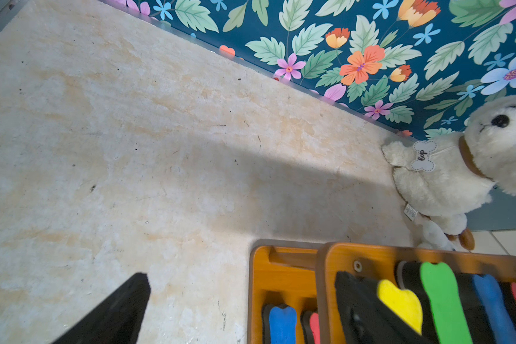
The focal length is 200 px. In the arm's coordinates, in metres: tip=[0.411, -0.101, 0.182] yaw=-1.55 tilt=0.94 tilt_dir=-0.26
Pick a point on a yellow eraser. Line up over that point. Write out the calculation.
Yellow eraser: pixel (399, 300)
Spot straight below the gripper: (196, 271)
Offset right in the image: about 0.110 m
Offset up in the image: about -0.014 m
Image right, in the arm's axes = (cos(yaw), sin(yaw)) = (cos(-1.55), sin(-1.55)) = (0.021, -1.000)
Image up, in the arm's axes = (-sin(yaw), cos(yaw)) = (1.000, 0.021)
Move = offset right * image right + offset up * image up = 0.110 * (0.021, -1.000) + (-0.014) * (1.000, 0.021) = (-0.012, -0.110) m
Goal = tip + move = (0.411, -0.101) + (-0.012, -0.110) = (0.399, -0.211) m
Length of the move = sqrt((-0.012)^2 + (-0.110)^2) = 0.111 m
Already lined up (within 0.02 m)? 0.111 >= 0.02, so no
